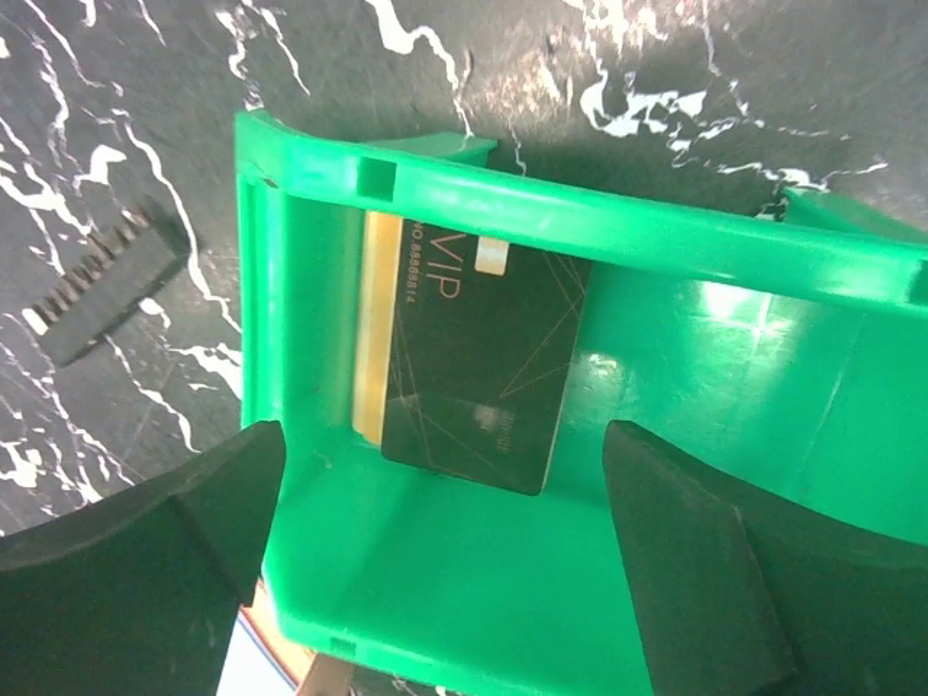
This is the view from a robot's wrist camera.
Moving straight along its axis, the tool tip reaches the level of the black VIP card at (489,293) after 49 mm.
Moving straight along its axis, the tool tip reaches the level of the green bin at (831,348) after 30 mm.
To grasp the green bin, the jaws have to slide right.
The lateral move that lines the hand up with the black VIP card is 14 mm right.
